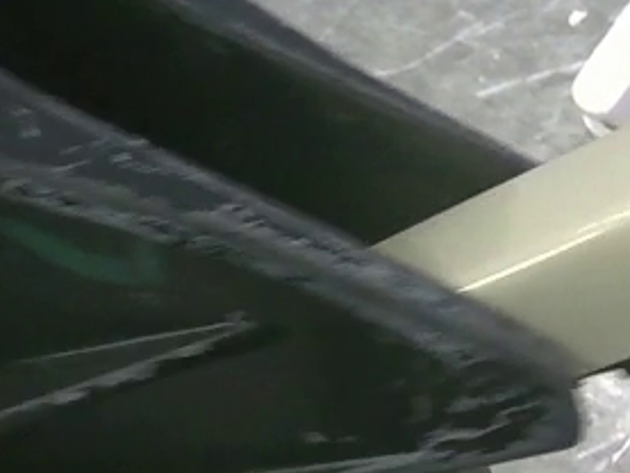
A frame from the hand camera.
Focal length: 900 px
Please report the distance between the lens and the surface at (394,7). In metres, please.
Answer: 0.560 metres
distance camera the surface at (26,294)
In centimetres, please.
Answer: 10.2 centimetres
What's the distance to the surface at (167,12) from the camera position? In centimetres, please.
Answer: 12.3 centimetres
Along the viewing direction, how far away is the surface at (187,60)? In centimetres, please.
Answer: 12.6 centimetres
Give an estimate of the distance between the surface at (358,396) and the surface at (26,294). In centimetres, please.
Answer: 3.7 centimetres
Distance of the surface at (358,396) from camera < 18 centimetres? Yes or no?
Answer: Yes
